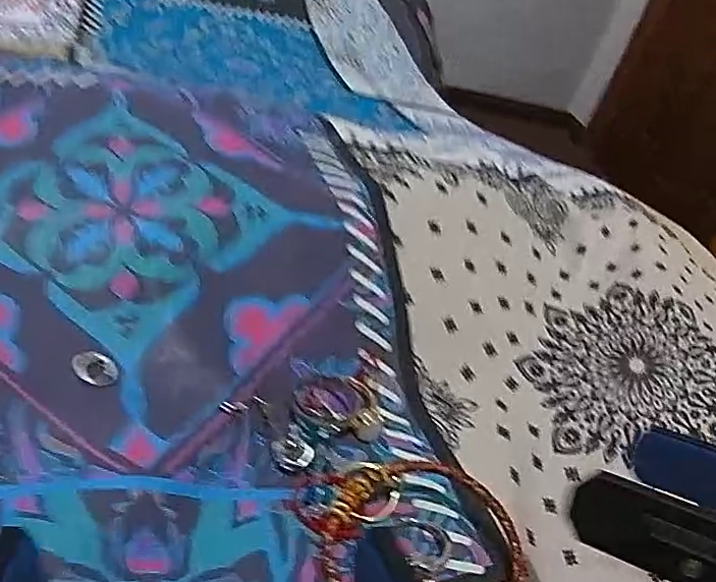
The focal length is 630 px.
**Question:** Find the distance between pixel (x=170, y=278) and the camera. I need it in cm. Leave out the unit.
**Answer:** 19

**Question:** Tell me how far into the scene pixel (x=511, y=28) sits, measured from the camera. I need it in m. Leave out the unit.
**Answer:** 1.81

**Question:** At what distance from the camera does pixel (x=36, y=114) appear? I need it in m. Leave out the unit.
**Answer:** 0.21

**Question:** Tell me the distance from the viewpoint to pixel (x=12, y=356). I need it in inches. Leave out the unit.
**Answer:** 6

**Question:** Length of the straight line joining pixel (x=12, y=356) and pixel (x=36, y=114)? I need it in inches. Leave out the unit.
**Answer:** 4

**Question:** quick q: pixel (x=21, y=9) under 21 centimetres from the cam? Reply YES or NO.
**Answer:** NO

